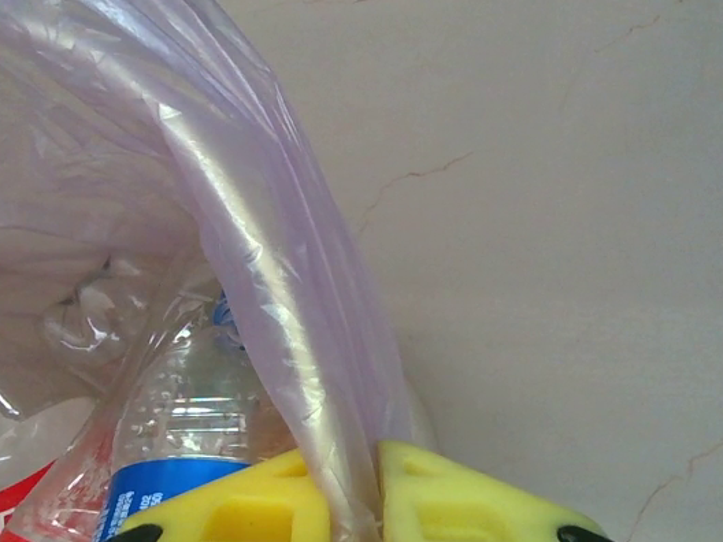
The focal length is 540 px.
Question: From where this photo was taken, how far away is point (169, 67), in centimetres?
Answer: approx. 9.0 cm

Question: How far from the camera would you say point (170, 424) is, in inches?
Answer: approx. 5.0 in

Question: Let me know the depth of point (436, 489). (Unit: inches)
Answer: approx. 2.9 in

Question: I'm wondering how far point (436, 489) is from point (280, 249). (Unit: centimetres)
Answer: approx. 4.1 cm

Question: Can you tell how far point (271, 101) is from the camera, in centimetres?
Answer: approx. 9.6 cm

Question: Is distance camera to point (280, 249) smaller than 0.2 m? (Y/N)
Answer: Y

